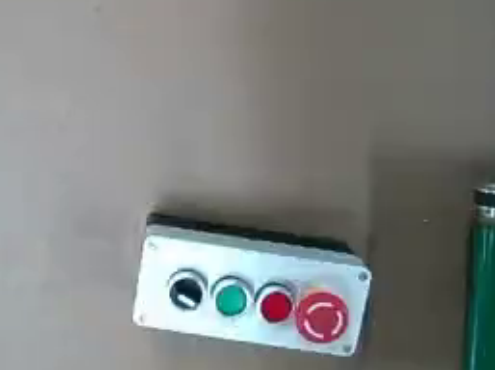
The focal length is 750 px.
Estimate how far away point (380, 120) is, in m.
0.599
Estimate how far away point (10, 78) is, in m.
0.597
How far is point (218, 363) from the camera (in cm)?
63.7
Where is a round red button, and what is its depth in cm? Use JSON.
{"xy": [320, 313], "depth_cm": 53.6}
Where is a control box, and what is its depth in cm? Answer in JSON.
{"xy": [212, 280], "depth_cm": 55.3}
